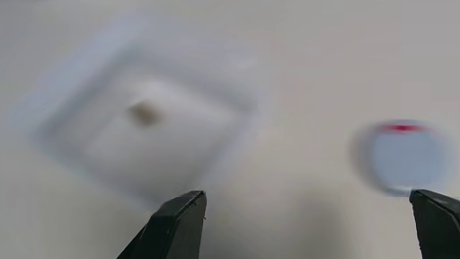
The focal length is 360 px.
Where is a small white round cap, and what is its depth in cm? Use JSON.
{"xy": [403, 157], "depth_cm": 21.0}
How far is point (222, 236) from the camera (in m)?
0.192
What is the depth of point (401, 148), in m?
0.213
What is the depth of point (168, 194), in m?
0.205
